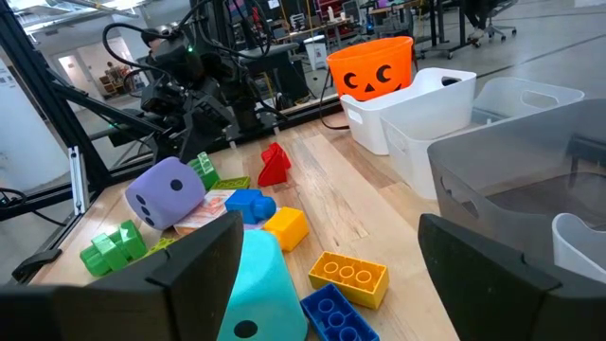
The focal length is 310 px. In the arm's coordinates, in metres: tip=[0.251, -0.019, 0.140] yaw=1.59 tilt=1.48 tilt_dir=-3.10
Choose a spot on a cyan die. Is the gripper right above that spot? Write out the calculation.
Cyan die: at (260, 288)
Spot straight below the gripper: below the image
Error right in the image ≈ -0.060 m
Error up in the image ≈ 0.058 m
Image right, in the arm's axes = (cos(yaw), sin(yaw)) = (cos(1.59), sin(1.59)) = (-0.019, 1.000)
Image up, in the arm's axes = (-sin(yaw), cos(yaw)) = (-1.000, -0.019)
Move = error right × image right + error up × image up = -0.060 × (-0.019, 1.000) + 0.058 × (-1.000, -0.019) = (-0.057, -0.061) m
New position = tip + move = (0.251, -0.019) + (-0.057, -0.061) = (0.194, -0.080) m
Length of the move = √((-0.057)² + (-0.061)²) = 0.083 m
Lined up (within 0.02 m)? 0.083 ≥ 0.02, so no
